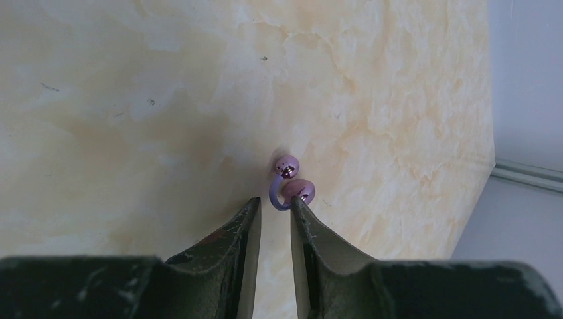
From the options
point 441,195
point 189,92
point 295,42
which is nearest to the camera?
point 189,92

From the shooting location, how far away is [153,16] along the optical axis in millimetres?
99

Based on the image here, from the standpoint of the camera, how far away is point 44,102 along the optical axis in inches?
3.40

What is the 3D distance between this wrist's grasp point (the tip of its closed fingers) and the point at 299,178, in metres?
0.028

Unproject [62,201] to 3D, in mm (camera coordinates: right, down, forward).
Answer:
(-74, 13, 96)

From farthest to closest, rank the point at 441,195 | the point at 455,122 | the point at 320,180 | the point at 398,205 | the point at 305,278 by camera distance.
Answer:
the point at 441,195
the point at 455,122
the point at 398,205
the point at 320,180
the point at 305,278

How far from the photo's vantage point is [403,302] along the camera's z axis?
0.031 m

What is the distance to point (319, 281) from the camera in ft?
0.203

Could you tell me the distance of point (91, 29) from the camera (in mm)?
89

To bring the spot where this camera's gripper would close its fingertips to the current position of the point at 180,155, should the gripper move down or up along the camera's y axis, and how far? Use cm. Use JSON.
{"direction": "up", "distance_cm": 2.3}

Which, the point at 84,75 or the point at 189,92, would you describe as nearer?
the point at 84,75

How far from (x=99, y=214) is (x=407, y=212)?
0.272 metres

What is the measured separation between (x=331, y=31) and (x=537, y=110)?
40.1 cm

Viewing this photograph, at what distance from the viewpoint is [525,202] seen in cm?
49.5

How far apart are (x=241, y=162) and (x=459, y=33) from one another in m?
0.254

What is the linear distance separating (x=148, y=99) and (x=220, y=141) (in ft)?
0.116

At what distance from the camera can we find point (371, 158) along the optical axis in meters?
0.219

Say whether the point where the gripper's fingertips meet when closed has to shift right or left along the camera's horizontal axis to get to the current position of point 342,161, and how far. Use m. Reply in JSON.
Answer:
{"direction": "right", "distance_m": 0.046}

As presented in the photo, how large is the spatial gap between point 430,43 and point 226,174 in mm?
206

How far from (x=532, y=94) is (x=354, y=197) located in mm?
339

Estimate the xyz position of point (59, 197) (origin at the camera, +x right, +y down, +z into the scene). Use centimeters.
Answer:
(-7.4, 1.2, 9.5)

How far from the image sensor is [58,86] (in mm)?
87

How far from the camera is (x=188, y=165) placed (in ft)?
0.402

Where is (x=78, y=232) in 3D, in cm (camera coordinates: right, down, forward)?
(-7.3, 2.5, 10.1)

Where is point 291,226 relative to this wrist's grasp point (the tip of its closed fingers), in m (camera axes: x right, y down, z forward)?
(0.010, 0.018, 0.021)

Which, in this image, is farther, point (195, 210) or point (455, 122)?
point (455, 122)

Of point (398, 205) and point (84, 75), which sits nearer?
point (84, 75)
